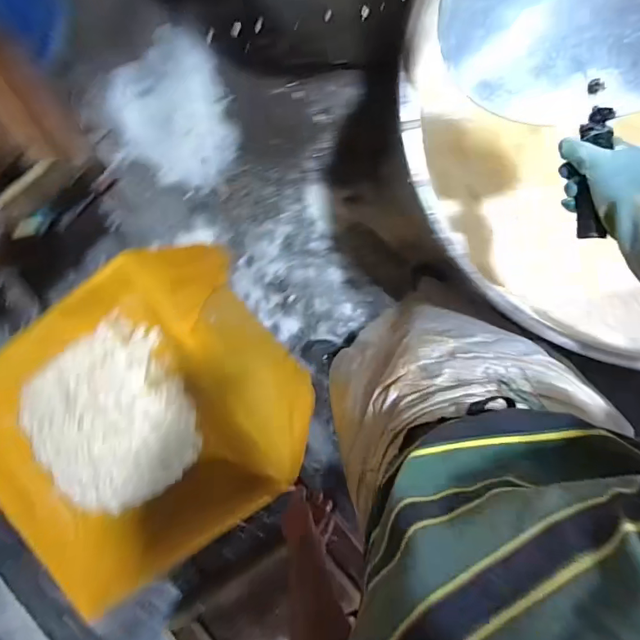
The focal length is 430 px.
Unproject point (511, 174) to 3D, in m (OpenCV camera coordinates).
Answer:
(0.468, -0.362, 1.009)

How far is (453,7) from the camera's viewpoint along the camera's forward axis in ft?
1.514

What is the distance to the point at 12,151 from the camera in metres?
0.702

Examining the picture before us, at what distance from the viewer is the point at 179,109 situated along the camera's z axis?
4.494ft

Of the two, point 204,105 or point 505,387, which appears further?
point 204,105

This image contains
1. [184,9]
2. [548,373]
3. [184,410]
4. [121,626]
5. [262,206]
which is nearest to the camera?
[548,373]

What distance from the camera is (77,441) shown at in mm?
973

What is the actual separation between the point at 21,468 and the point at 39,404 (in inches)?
6.45

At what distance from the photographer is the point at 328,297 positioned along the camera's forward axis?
1469mm

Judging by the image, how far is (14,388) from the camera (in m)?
0.937

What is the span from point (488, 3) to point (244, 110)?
3.320 ft

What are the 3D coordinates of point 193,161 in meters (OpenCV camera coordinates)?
(-0.444, -0.562, 1.422)

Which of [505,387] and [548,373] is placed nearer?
[505,387]

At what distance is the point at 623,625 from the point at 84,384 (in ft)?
3.300

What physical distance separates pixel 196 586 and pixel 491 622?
127.0 centimetres

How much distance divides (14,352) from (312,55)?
1098mm

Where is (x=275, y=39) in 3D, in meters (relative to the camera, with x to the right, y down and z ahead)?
(-0.134, -0.840, 1.168)

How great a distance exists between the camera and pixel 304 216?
1.425m

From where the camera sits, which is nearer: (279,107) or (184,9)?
(184,9)

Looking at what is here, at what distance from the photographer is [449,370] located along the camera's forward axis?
616 mm

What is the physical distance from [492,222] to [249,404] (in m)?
0.750

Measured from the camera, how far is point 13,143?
699 mm

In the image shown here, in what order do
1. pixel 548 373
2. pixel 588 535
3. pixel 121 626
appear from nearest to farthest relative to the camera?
1. pixel 588 535
2. pixel 548 373
3. pixel 121 626
